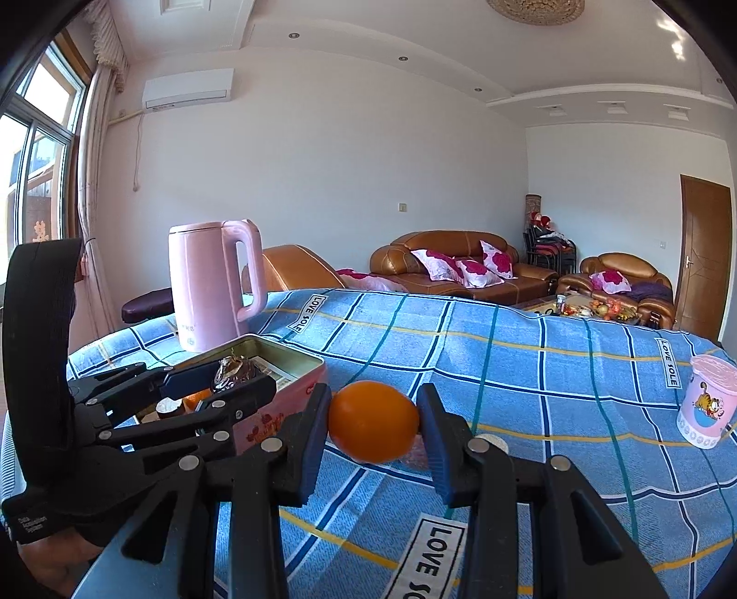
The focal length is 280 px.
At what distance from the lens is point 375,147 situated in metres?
2.438

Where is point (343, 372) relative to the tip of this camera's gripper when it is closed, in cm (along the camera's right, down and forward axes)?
(-3.8, 3.5, 23.3)

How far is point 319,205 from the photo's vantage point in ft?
7.696

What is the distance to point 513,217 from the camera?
365.6 cm

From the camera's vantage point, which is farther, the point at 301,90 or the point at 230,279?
the point at 301,90

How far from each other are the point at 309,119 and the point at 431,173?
145.8 centimetres

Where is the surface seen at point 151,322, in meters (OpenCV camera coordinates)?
(-0.452, 0.011, 0.452)

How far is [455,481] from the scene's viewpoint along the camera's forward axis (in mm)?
64

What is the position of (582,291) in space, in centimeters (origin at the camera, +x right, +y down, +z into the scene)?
(235.4, -28.9, 251.6)

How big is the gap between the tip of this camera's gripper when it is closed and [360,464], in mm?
122

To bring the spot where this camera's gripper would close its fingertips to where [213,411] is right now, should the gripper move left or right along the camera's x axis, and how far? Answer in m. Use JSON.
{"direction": "left", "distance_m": 0.075}

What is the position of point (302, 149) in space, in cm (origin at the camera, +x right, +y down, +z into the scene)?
(-60.8, -148.0, 212.1)

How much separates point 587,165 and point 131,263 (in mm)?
5464

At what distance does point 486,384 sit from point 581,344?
6.73 inches

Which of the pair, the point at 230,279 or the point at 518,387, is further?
the point at 230,279

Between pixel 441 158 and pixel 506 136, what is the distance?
1578mm

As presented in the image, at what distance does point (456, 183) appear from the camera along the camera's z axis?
301.1cm

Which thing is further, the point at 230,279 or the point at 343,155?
the point at 343,155

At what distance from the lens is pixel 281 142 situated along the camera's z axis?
2.015 meters

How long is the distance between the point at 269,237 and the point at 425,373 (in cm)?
221.5

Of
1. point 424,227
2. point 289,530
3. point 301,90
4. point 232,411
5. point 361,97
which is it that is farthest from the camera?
point 424,227

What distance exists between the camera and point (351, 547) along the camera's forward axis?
13.7 centimetres

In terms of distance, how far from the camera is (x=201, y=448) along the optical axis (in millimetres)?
84

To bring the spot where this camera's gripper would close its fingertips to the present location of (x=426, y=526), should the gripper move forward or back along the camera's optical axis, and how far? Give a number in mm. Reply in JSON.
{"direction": "forward", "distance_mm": 24}

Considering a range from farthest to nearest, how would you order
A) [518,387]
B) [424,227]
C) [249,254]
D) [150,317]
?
[424,227] > [150,317] > [249,254] > [518,387]

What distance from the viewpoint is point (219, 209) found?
192.9 centimetres

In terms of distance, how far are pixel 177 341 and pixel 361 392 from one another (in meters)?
0.502
